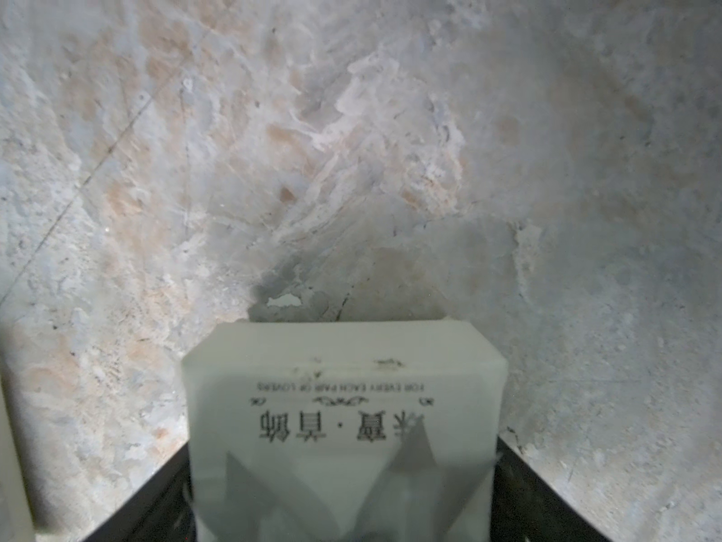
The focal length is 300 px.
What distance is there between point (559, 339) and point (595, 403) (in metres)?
0.027

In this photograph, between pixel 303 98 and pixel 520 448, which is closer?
pixel 303 98

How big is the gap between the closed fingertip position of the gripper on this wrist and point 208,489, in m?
0.040

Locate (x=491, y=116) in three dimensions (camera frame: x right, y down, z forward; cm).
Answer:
(4.0, -4.4, 9.7)

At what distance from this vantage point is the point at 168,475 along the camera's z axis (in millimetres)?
69

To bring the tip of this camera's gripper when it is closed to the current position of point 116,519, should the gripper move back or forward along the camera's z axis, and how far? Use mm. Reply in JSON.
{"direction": "back", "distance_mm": 38}

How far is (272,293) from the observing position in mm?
102

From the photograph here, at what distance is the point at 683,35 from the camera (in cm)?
9.6

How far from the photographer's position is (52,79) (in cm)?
8.8

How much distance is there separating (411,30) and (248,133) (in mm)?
57

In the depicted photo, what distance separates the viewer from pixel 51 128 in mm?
90

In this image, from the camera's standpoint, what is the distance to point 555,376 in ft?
0.370

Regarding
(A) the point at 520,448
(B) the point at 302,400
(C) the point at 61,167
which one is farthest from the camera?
(A) the point at 520,448

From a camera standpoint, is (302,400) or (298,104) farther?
(298,104)

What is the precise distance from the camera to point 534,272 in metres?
0.106

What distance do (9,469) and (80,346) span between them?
0.173 ft

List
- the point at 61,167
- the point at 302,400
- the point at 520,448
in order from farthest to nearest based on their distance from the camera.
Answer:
the point at 520,448 > the point at 61,167 > the point at 302,400

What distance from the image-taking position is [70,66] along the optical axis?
0.288ft

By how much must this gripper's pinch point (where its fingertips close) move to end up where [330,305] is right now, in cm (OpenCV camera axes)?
(-0.4, -3.9, 0.9)

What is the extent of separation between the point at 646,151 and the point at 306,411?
4.89 inches

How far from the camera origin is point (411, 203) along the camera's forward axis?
0.100 m

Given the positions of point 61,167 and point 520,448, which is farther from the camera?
point 520,448

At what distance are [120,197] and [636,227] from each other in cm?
16.9

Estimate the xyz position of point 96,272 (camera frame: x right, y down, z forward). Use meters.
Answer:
(-0.091, 0.000, 0.098)

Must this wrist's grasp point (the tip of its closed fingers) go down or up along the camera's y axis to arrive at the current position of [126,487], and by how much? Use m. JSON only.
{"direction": "down", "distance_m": 0.028}

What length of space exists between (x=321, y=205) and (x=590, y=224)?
0.287 ft

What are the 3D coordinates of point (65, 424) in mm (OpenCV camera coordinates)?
(-110, 53, 106)
